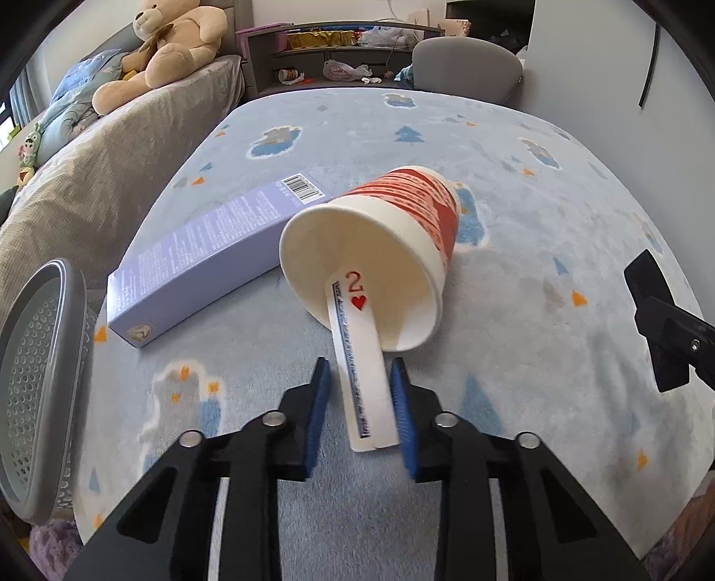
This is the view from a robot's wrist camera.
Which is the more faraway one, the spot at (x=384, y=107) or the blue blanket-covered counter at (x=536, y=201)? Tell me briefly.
The spot at (x=384, y=107) is deeper.
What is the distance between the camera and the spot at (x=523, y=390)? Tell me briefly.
About 12.0 cm.
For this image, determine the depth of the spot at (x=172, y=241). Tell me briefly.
The depth is 13.1 cm.
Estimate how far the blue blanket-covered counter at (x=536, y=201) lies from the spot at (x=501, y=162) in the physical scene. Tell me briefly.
Straight line: 6.9 cm.
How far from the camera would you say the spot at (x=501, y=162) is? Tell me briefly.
I'd say 24.5 cm.
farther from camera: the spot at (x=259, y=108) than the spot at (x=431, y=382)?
Yes.
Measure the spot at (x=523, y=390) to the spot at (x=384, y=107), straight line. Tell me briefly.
Straight line: 38.8 cm.
